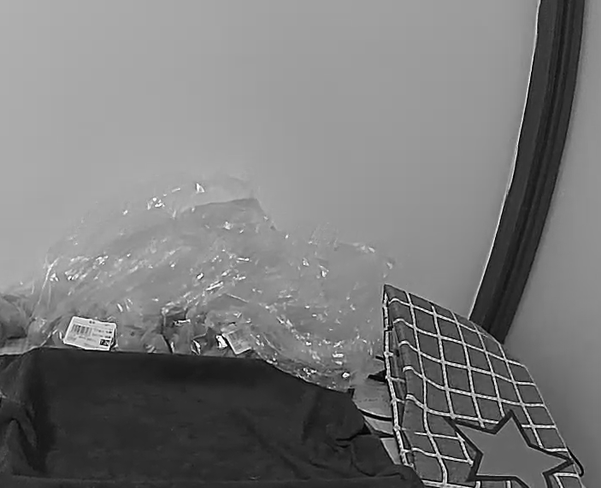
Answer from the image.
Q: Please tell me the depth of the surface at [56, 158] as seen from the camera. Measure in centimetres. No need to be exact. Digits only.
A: 60
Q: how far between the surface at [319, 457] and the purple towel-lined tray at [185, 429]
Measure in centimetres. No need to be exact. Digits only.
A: 13
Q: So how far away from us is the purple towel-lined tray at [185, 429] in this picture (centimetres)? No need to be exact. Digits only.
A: 47
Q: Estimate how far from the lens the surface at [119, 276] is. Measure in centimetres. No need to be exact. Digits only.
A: 63
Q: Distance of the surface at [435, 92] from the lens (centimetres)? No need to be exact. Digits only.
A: 75
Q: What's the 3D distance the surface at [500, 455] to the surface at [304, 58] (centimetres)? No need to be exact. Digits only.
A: 53
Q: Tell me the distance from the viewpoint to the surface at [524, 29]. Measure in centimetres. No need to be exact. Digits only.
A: 76
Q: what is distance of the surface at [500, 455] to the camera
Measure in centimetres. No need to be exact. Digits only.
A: 53
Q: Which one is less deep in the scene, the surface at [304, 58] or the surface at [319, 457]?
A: surface at [319, 457]
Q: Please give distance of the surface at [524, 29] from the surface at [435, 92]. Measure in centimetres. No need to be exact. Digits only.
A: 22
